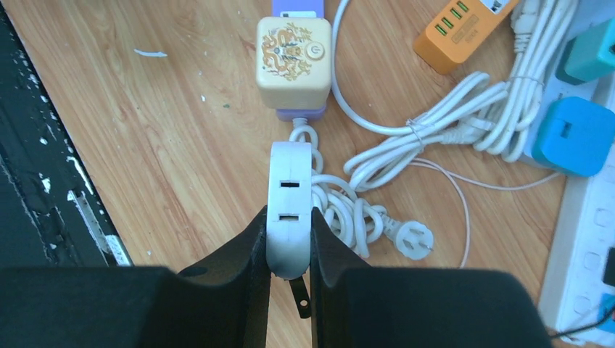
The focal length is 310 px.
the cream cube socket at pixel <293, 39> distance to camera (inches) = 9.0
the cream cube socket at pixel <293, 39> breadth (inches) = 2.2
